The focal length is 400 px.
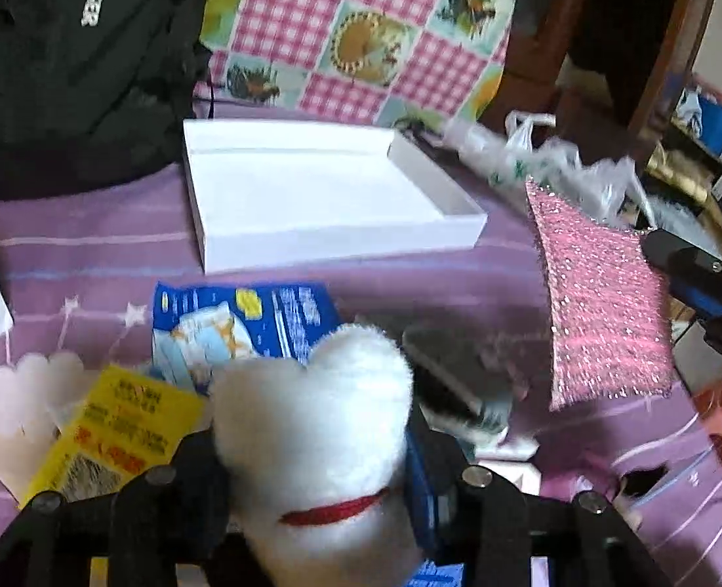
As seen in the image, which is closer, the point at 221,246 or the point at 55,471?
the point at 55,471

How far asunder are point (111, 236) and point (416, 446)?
0.30 metres

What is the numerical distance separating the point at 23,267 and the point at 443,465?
1.054 ft

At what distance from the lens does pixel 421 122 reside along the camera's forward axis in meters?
0.62

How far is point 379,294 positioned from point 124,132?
0.874ft

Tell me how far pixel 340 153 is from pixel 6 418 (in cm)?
43.9

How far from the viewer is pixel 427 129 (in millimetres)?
623

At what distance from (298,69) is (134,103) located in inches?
10.94

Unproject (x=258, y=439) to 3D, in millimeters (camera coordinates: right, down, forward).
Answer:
(-23, 34, 87)

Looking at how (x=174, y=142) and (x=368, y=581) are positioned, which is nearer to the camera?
(x=368, y=581)

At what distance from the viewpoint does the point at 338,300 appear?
0.972 ft

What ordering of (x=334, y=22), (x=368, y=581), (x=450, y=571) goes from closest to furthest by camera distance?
(x=368, y=581) → (x=450, y=571) → (x=334, y=22)

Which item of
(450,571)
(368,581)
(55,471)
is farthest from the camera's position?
(450,571)

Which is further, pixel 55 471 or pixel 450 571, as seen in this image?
pixel 450 571

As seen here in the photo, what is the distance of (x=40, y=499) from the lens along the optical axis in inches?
2.21

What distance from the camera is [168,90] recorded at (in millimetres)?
329

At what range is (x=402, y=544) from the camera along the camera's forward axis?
0.09m

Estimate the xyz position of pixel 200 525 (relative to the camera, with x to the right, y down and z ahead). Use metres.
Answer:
(-0.031, 0.047, 0.066)

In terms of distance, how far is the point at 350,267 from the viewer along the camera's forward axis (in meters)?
0.33

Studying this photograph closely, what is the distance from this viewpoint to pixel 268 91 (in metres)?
0.53

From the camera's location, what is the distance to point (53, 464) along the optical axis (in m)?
0.14

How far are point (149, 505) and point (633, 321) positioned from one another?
0.17 metres

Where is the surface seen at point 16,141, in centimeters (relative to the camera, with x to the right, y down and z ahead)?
(-28.4, -13.1, 22.5)
